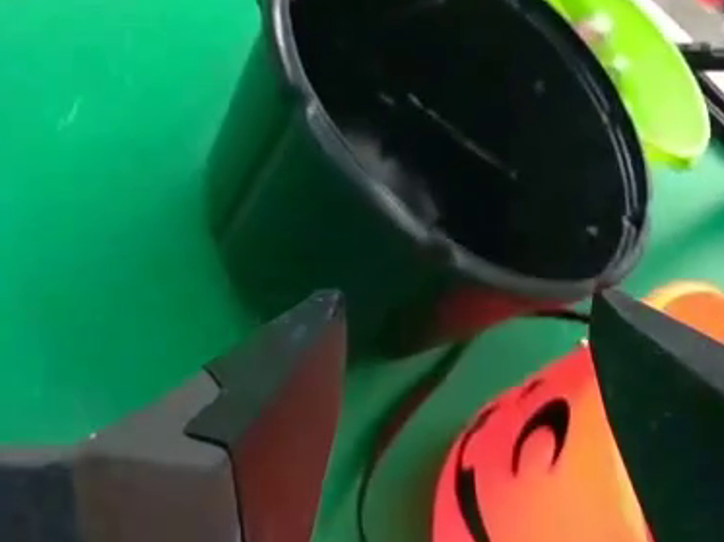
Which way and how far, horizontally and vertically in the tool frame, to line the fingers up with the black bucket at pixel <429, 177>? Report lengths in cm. left by 0.5 cm; down by 4.7 cm
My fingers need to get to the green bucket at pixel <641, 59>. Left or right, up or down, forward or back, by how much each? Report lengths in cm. right by 14.6 cm; up by 0.6 cm; forward by 35.9 cm
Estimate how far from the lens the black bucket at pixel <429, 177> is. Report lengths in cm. 35.6 cm
